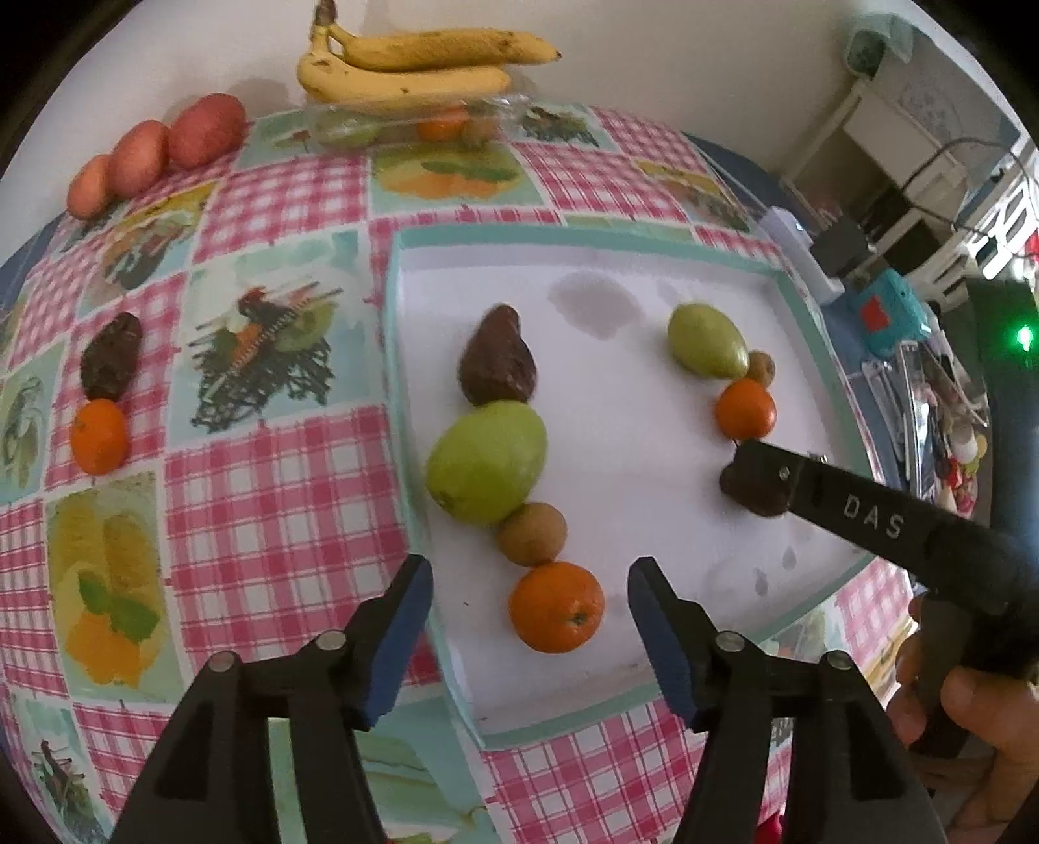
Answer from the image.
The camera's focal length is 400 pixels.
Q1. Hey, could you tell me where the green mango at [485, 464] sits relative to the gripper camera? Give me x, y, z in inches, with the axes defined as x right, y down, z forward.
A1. -0.6, 0.1, 5.4

